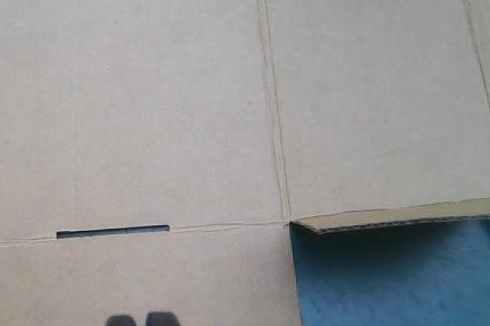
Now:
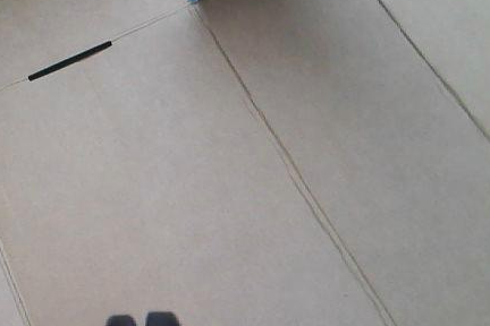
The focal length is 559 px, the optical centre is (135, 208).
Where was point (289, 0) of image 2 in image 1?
out of view
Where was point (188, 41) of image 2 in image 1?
out of view
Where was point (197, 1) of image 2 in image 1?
out of view
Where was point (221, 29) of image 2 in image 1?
out of view
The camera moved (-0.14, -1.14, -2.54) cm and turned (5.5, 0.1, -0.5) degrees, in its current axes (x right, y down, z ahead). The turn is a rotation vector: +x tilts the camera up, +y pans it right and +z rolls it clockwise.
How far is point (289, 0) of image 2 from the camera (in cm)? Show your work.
Same point in image 1: out of view, so can't triangulate
Depth by eye ≈ 37.0 cm
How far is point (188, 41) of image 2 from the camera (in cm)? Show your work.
Same point in image 1: out of view, so can't triangulate
Depth by eye ≈ 36.8 cm
